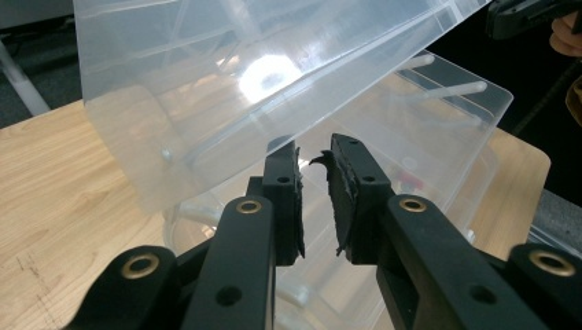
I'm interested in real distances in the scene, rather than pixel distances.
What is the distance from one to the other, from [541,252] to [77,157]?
0.454 metres

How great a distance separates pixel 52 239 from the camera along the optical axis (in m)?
0.307

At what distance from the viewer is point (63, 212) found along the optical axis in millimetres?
328

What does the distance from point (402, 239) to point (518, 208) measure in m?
0.463

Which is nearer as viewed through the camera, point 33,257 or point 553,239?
point 33,257

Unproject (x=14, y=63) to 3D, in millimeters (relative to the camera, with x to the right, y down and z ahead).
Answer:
(-1227, -448, 1314)

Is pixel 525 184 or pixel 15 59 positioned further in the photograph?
pixel 15 59

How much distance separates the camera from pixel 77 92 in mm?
1392

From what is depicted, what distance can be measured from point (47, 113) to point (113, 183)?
0.170m

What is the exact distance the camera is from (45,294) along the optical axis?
0.901 ft

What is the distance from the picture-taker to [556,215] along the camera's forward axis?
48.19 inches

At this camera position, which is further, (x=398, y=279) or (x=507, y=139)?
(x=507, y=139)

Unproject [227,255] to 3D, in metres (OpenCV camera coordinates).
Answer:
(-0.013, 0.018, 0.060)

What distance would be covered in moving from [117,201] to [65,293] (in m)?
0.104

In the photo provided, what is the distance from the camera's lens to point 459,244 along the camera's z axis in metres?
0.062

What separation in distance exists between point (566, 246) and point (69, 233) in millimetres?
1542

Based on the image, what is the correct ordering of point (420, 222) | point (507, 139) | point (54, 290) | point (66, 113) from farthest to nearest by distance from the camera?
point (507, 139)
point (66, 113)
point (54, 290)
point (420, 222)

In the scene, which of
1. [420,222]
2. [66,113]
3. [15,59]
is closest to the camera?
[420,222]

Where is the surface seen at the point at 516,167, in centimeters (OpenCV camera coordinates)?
(36.2, 0.3, 47.4)

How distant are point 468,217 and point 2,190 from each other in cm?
56.6

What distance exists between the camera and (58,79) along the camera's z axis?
56.60 inches

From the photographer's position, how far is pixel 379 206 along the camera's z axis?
80 mm

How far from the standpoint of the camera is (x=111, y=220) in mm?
330
